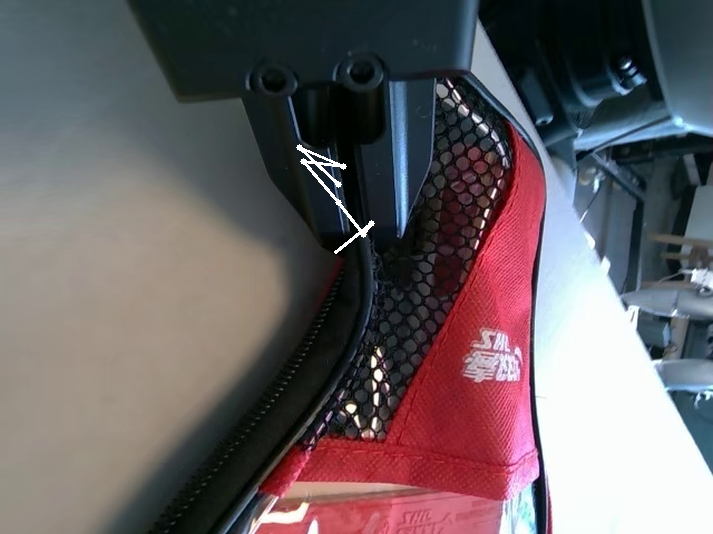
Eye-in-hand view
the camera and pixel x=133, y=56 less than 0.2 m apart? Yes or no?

Yes.

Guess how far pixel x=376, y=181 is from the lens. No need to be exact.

Pixel x=376, y=181 appears at a camera distance of 0.09 m.

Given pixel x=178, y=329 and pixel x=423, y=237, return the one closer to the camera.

Of pixel x=178, y=329 and pixel x=423, y=237, nearest the camera position is pixel x=178, y=329.

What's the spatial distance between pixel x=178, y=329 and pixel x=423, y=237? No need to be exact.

The Euclidean distance from pixel x=178, y=329 to pixel x=423, y=237 measures 0.07 m.

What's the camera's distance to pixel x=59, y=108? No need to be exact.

The distance between the lens and pixel x=59, y=108 is 0.09 m.

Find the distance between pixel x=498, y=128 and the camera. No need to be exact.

From the viewpoint of this photo, pixel x=498, y=128 is 0.14 m away.

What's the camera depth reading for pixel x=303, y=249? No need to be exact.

From the viewpoint of this photo, pixel x=303, y=249 is 0.13 m away.

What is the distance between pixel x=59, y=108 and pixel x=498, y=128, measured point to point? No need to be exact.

Taking depth into account, pixel x=59, y=108 and pixel x=498, y=128 are 0.12 m apart.

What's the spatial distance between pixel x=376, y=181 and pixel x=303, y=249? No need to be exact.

distance from pixel x=376, y=181 to pixel x=303, y=249 is roughly 0.04 m

